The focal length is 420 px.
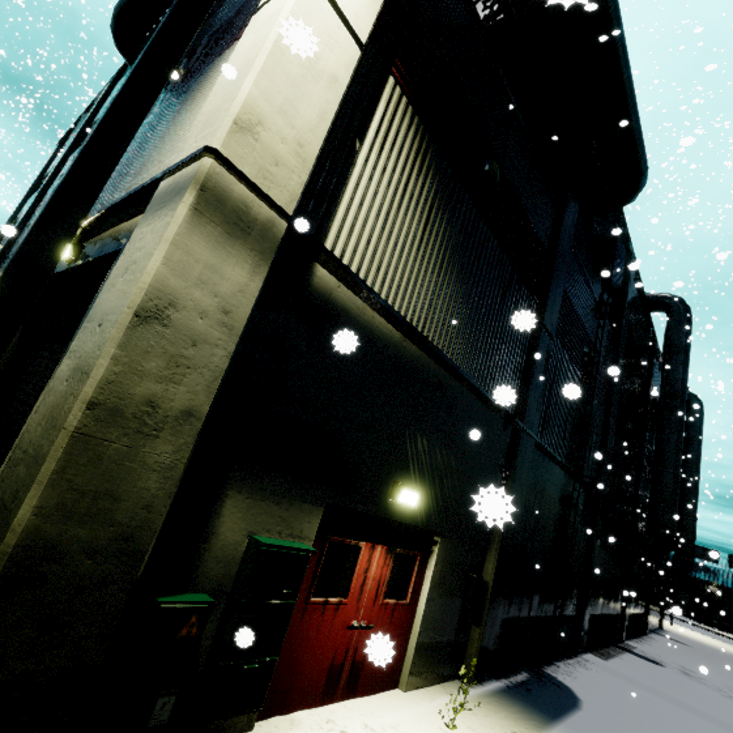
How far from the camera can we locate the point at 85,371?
3.08m

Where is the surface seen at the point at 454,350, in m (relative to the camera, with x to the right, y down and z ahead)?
(1.50, -0.28, 7.22)

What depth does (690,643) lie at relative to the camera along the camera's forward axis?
27.9 m

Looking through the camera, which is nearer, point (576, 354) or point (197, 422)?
point (197, 422)

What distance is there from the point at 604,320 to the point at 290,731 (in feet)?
45.7

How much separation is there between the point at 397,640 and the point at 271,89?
7.51 metres

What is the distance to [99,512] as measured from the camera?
3039mm

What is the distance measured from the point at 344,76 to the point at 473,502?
7161 millimetres

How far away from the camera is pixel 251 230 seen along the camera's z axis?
384cm

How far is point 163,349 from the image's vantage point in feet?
10.8

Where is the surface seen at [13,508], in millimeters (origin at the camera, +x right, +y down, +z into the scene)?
(-2390, 962, 2799)

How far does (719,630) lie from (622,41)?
2866 inches

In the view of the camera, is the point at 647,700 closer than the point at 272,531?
No

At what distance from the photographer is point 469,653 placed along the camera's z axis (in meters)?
8.09

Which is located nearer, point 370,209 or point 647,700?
point 370,209

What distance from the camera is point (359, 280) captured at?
4938 millimetres

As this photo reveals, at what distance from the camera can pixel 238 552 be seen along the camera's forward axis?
4203mm

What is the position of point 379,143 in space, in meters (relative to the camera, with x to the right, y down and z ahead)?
(0.17, -2.98, 5.46)

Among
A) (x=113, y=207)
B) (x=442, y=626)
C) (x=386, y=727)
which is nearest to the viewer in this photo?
(x=113, y=207)

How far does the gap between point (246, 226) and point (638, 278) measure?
2028 centimetres

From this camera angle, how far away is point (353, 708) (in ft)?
18.5

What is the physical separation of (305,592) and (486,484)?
4.61 metres

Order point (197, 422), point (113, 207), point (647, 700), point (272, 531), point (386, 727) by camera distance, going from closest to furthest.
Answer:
point (197, 422), point (272, 531), point (113, 207), point (386, 727), point (647, 700)
